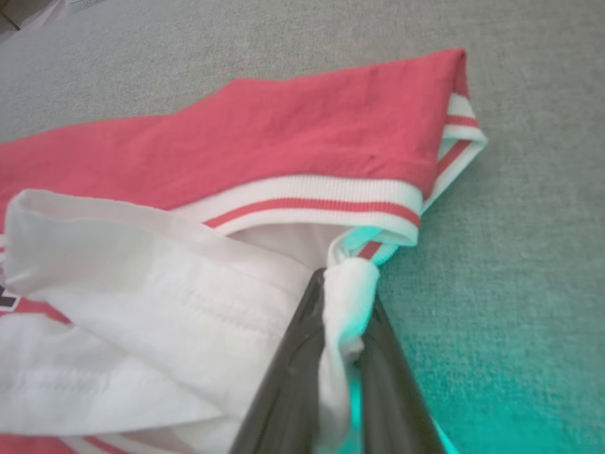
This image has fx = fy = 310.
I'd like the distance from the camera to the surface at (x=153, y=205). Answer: About 12.3 centimetres from the camera.
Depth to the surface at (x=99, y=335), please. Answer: It's about 9.9 centimetres away.
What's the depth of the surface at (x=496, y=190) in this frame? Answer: Depth: 9.8 centimetres.
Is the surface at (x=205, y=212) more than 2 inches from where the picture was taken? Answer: Yes.
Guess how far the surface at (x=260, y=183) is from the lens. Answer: It's about 10.4 centimetres away.
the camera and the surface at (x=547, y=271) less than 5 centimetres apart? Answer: No.
